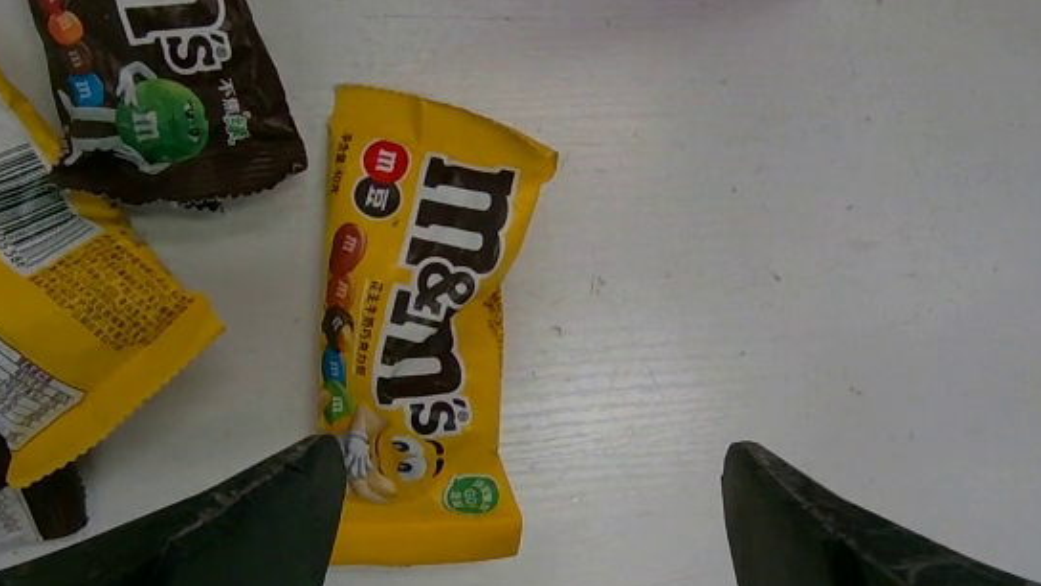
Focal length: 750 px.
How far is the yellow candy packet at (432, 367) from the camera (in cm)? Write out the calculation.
True size ≈ 12.9 cm
Edge pixels: (423, 564), (445, 107)
Size in the image = sqrt((445 - 423)^2 + (564 - 107)^2) = 458 px
Distance from the camera = focal length * true size / size in the image = 750 * 12.9 / 458 = 21.1 cm
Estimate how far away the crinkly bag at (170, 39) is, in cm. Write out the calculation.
True size ≈ 4.8 cm
Edge pixels: (48, 66), (254, 22)
Size in the image = sqrt((254 - 48)^2 + (66 - 22)^2) = 211 px
Distance from the camera = focal length * true size / size in the image = 750 * 4.8 / 211 = 17.1 cm
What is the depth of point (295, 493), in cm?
12.5
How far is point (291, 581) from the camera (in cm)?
12.3
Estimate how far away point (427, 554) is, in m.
0.22
